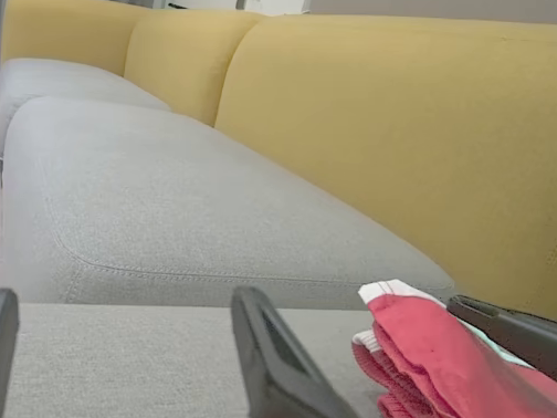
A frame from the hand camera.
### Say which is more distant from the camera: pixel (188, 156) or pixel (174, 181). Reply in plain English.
Comparing pixel (174, 181) and pixel (188, 156), the more distant object is pixel (188, 156).

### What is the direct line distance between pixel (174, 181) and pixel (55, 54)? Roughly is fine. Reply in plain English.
The actual distance between pixel (174, 181) and pixel (55, 54) is close to 2.07m.

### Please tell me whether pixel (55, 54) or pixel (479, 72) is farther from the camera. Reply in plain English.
Between pixel (479, 72) and pixel (55, 54), the one that lies farther from the camera is pixel (55, 54).

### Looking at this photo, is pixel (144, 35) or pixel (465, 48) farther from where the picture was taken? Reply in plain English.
Measured from the camera, the farther of pixel (144, 35) and pixel (465, 48) is pixel (144, 35).

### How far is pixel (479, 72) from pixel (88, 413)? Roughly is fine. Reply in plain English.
The vector from pixel (479, 72) to pixel (88, 413) has a length of 0.82m.

